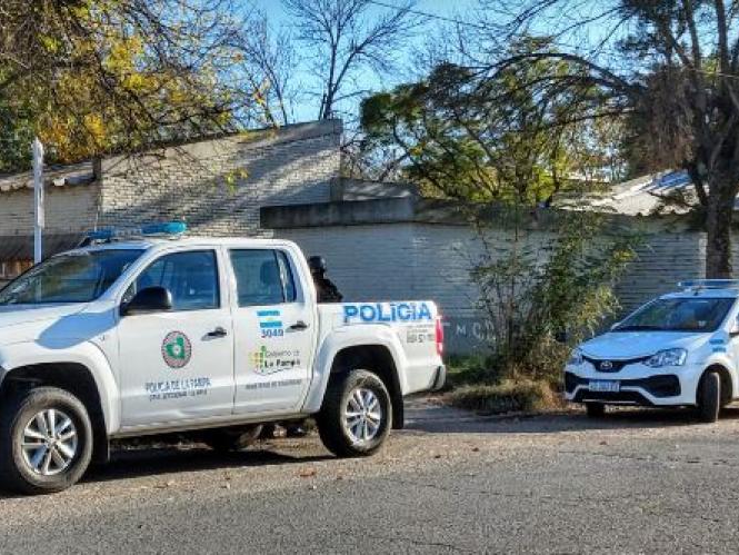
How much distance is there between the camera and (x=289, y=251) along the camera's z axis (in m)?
9.60

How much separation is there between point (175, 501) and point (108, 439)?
854 millimetres

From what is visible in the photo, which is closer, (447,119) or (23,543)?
(23,543)

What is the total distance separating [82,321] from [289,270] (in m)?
2.11

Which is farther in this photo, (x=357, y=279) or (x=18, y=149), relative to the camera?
(x=18, y=149)

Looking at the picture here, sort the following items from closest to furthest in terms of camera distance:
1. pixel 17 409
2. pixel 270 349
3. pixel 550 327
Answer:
pixel 17 409 < pixel 270 349 < pixel 550 327

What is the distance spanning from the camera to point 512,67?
20.2m

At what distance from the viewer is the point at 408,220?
58.5 ft

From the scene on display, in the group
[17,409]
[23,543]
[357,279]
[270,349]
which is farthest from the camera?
[357,279]

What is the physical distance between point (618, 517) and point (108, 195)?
12364 mm

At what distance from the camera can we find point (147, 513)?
287 inches

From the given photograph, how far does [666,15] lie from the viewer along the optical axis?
61.0 feet

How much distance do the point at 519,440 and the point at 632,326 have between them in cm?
340

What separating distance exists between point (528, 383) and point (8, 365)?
26.8 ft

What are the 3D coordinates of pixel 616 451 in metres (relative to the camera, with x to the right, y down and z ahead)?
(2.27, 1.60, 10.32)

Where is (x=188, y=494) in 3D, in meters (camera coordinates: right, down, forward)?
(-1.33, 1.59, 8.05)

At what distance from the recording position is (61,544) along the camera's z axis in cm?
636

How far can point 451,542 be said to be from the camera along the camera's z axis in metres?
6.48

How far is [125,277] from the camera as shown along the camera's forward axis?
332 inches

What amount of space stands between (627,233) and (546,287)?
5.64 ft

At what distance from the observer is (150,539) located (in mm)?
6497

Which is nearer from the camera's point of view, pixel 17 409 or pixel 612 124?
pixel 17 409

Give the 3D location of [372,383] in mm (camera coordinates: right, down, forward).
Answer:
(29, 940, 9858)
